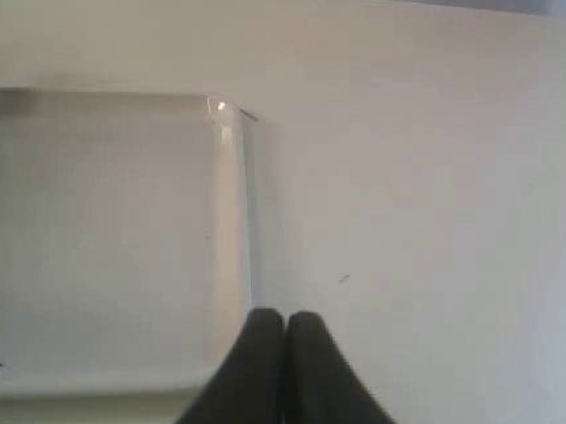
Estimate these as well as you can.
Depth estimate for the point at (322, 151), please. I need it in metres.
0.461 m
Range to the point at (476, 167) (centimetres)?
45.2 cm
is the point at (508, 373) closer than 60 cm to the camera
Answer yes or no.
yes
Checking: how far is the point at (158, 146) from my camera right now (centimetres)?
45.7 cm
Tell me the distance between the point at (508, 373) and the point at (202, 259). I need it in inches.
6.7 in
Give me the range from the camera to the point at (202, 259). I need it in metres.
0.370 m
